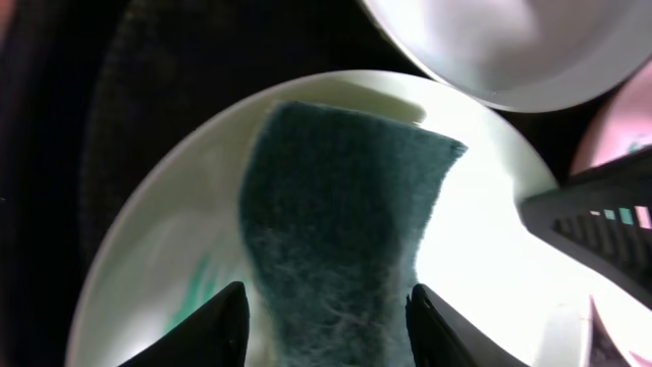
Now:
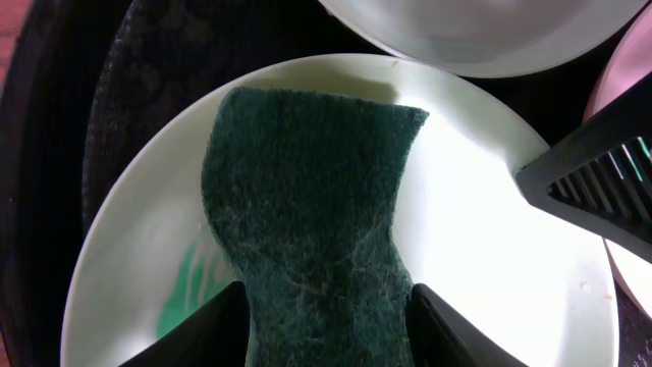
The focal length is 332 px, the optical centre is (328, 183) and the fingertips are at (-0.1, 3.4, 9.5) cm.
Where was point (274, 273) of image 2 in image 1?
[311, 299]
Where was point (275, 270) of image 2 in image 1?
[313, 296]
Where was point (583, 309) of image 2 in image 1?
[559, 325]
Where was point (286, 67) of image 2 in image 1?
[331, 79]
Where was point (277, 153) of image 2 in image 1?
[330, 177]
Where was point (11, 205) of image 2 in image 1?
[8, 204]
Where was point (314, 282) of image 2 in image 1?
[355, 311]
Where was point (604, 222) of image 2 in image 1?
[602, 261]
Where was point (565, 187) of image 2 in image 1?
[570, 224]
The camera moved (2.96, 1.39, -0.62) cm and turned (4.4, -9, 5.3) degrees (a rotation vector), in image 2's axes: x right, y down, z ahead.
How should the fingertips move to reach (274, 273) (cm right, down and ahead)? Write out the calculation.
In image 1: (311, 299)
Lens distortion: small
With the camera's turn undone = (311, 299) rotated by (-4.4, 9, -5.3) degrees = (376, 328)
Shift in x = 376 - 274 = 102 px
Pixels from centre = 376 - 328 = 48 px
Depth = (focal length * move right - pixels from centre * move ahead) / shift = (332 * 2.96 - 48 * (-0.62)) / 102 = (982.72 - (-29.76)) / 102 = 1012.48 / 102 = 9.9 cm
Right of the camera = (x - centre x) * depth / focal length = (274 - 328) * 9.9 / 332 = -1.6 cm
Down from the camera = (y - centre y) * depth / focal length = (273 - 183) * 9.9 / 332 = 2.7 cm
From the fingertips = (right, down, depth) - fingertips = (-1.6, 2.7, 9.9) - (-0.1, 3.4, 9.5) = (-1.5, -0.7, 0.4) cm
Between the fingers? maybe
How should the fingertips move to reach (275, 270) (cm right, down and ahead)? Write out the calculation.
In image 1: (313, 296)
Lens distortion: small
With the camera's turn undone = (313, 296) rotated by (-4.4, 9, -5.3) degrees = (378, 325)
Shift in x = 378 - 275 = 103 px
Pixels from centre = 378 - 328 = 50 px
Depth = (focal length * move right - pixels from centre * move ahead) / shift = (332 * 2.96 - 50 * (-0.62)) / 103 = (982.72 - (-31)) / 103 = 1013.72 / 103 = 9.8 cm
Right of the camera = (x - centre x) * depth / focal length = (275 - 328) * 9.8 / 332 = -1.6 cm
Down from the camera = (y - centre y) * depth / focal length = (270 - 183) * 9.8 / 332 = 2.6 cm
From the fingertips = (right, down, depth) - fingertips = (-1.6, 2.6, 9.8) - (-0.1, 3.4, 9.5) = (-1.5, -0.8, 0.3) cm
Between the fingers? maybe
